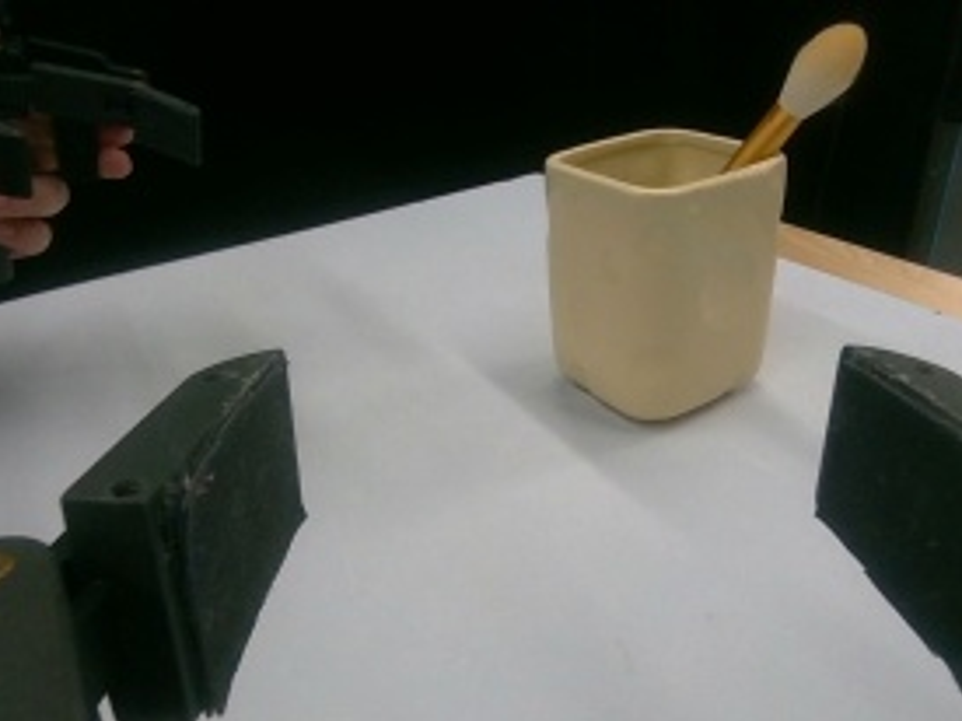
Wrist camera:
Imagine sliding the cup at 666,267 to where the brush at 806,92 is: how far left/right, up/down and forward/back does it go, by the camera's axes? [inches]
right by 2.1 inches; up by 2.7 inches; back by 0.2 inches

With the gripper fingers opening to 5.4 inches, is the cup too wide to fit between them? Answer yes or no.
no

